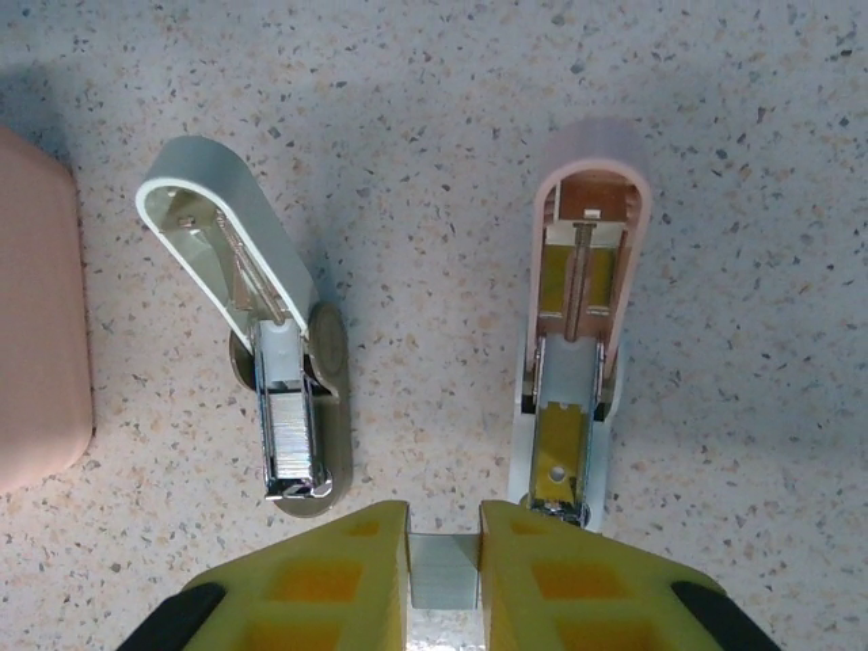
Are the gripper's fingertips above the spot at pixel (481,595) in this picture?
Yes
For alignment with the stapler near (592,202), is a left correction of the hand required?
No
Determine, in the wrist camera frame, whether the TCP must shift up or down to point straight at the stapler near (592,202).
Up
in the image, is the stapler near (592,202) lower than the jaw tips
No
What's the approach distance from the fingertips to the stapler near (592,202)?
33 mm
